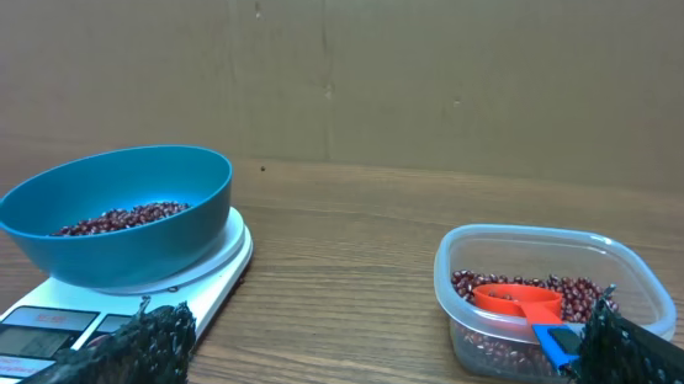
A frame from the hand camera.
Relative to the hand, does the orange scoop near [535, 304] fall on the left or right? right
Relative to the hand, does the scale near [64, 314] fall on the left or right? left
Relative to the hand, does the light blue bowl near [136, 176] fall on the left or right? left
What's the approach-axis offset to the light blue bowl near [136, 176] from the fingertips (centimetres)? Digits only. 29.6
How far should the end effector advance along its axis to be level with the scale near [64, 314] (centimetres)? Digits only. 16.4
